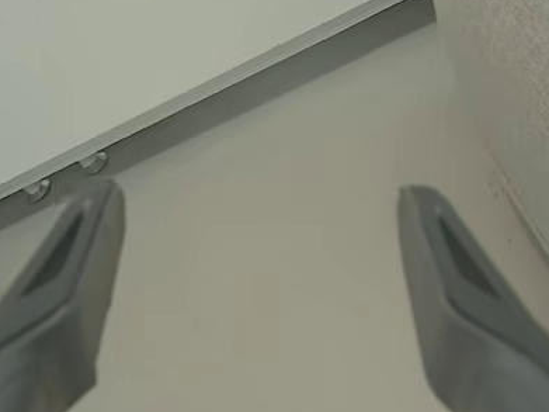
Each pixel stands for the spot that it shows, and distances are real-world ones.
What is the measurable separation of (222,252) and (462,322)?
663 mm

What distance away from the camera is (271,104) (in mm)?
851

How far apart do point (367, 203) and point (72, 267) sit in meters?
0.616

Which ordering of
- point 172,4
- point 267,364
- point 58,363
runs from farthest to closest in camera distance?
1. point 172,4
2. point 267,364
3. point 58,363

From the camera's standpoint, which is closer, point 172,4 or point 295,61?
point 172,4

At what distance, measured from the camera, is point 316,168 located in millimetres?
753

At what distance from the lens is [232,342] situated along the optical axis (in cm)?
66.7

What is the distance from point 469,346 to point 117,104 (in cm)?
76.1

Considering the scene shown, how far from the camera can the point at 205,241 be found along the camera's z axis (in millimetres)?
758

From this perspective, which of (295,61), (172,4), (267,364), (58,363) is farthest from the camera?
(295,61)

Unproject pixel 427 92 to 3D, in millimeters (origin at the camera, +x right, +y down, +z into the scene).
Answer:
(164, -122, 748)

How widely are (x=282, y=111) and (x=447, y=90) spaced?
7.75 inches

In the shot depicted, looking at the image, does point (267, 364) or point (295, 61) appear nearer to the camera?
point (267, 364)

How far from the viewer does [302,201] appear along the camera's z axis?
73.3 centimetres

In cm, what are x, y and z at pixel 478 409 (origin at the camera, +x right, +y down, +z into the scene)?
(2.3, 2.3, 8.2)

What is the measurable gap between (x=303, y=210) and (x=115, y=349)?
0.795 ft

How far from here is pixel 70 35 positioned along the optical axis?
0.729 m

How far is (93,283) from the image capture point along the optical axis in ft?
0.305

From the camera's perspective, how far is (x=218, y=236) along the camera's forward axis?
75.6 cm

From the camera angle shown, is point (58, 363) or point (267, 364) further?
point (267, 364)

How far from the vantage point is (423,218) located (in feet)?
0.331

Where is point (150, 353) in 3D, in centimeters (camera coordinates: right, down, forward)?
(-12.4, 14.7, 70.2)

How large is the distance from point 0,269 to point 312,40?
49.4cm
